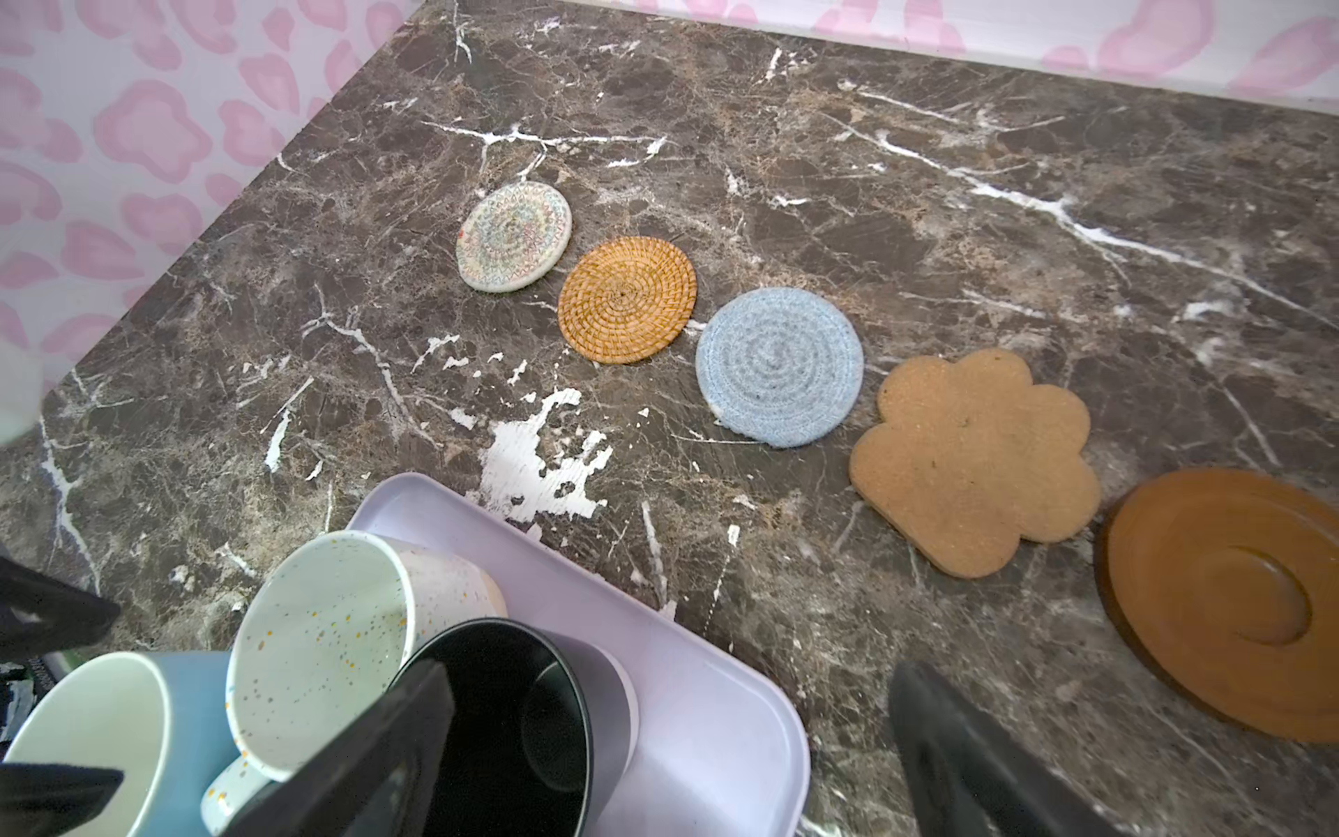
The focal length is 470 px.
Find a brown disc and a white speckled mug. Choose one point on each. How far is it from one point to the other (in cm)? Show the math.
Brown disc: pixel (630, 289), depth ≈ 35.2 cm
White speckled mug: pixel (360, 597), depth ≈ 24.5 cm
Difference across the image ≈ 22.2 cm
Depth difference = 35.2 - 24.5 = 10.7 cm
Distance = √(difference across the image² + depth difference²) = √(22.2² + 10.7²) = 24.6 cm
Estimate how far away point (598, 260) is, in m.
0.369
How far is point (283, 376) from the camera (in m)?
0.397
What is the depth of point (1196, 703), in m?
0.206
